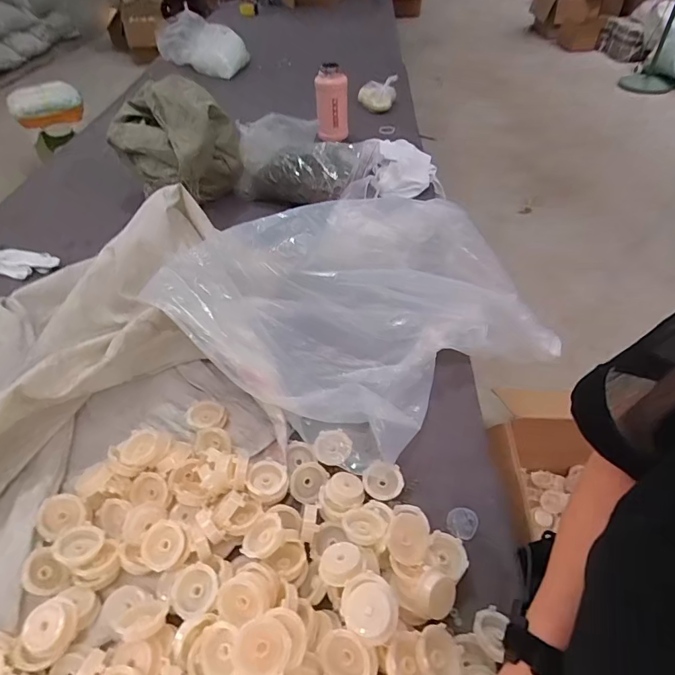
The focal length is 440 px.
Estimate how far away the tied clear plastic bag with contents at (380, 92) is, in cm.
165.6
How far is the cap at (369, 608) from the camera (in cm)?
45.0
